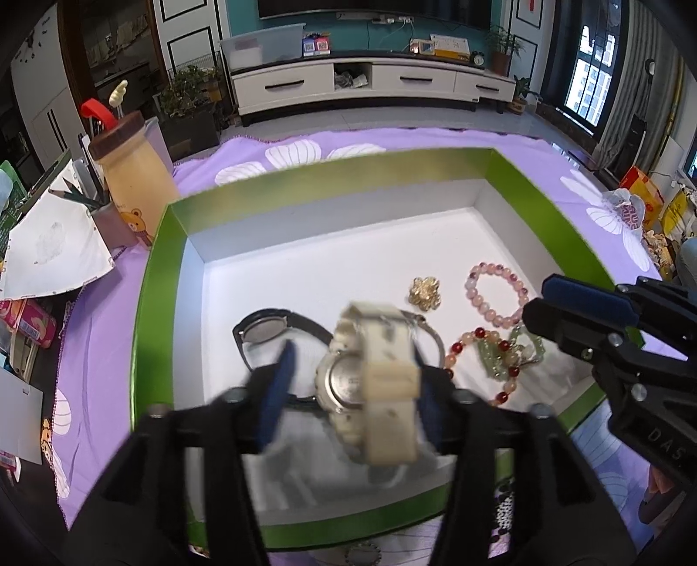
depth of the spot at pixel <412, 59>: 123.4 centimeters.
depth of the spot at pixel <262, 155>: 32.2 centimeters.
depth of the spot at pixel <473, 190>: 23.2 centimeters.
